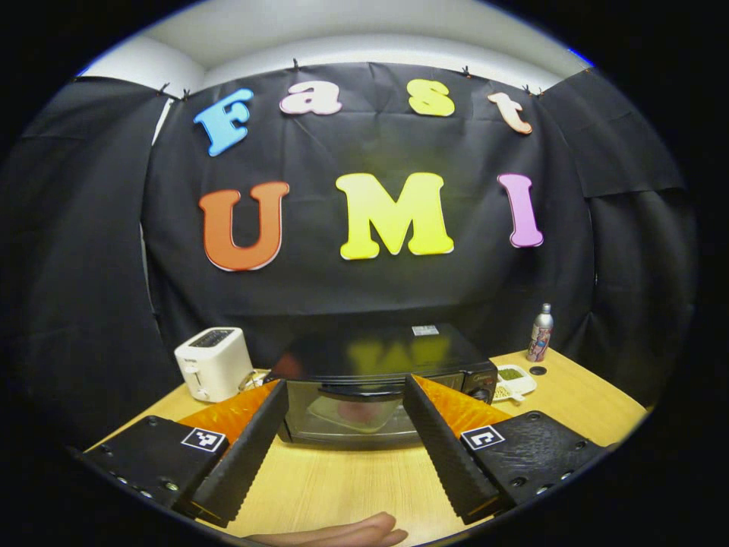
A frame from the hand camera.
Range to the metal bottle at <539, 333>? 48.7 centimetres
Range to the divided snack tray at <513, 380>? 42.1 centimetres
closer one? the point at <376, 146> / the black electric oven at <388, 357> the black electric oven at <388, 357>
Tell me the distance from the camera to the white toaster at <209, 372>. 38.1 centimetres
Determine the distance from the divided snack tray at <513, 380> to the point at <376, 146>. 82.5 centimetres
